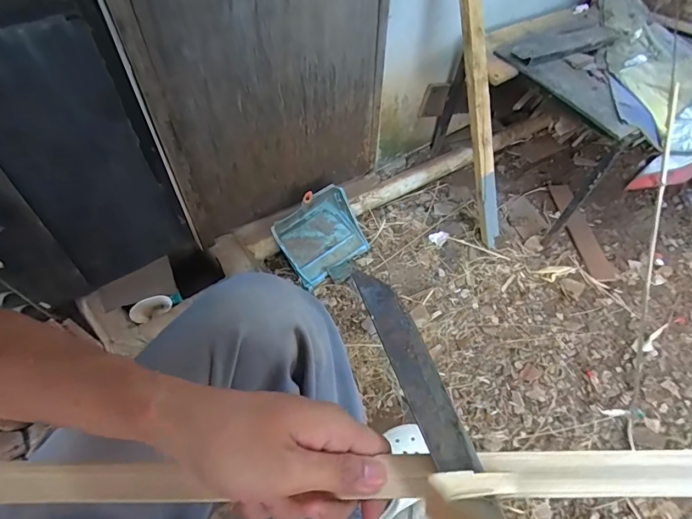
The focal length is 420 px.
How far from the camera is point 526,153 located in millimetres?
1887

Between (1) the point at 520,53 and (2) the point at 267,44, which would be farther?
(1) the point at 520,53

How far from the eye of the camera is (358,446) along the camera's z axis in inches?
9.24

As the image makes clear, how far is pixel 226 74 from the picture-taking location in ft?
3.393

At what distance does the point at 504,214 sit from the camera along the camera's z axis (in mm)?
1668

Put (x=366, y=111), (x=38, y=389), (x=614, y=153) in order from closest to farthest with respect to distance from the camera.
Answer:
(x=38, y=389) → (x=614, y=153) → (x=366, y=111)

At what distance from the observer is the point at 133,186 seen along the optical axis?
3.731ft

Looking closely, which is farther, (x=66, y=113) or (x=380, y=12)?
(x=380, y=12)

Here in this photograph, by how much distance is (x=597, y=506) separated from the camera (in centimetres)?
103.7

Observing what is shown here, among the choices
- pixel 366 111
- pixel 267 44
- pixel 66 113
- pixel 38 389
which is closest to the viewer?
pixel 38 389

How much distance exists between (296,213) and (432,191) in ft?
2.022

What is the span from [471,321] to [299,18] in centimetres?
103.3

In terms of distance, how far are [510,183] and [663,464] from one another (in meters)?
1.696

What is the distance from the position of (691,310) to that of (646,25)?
103.6cm

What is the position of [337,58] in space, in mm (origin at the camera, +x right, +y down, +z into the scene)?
(-25, -607, 1252)

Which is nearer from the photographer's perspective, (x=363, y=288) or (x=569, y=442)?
(x=363, y=288)

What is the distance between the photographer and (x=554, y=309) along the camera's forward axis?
139.8 centimetres

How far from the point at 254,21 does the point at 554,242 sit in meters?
1.264

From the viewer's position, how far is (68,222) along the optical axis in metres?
1.115

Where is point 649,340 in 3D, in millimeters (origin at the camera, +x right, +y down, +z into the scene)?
(969, 259, 1328)

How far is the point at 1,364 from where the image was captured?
0.839 feet

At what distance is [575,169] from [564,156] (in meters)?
0.085

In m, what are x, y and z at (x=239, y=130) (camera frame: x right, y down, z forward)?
(-0.296, -0.359, 1.154)
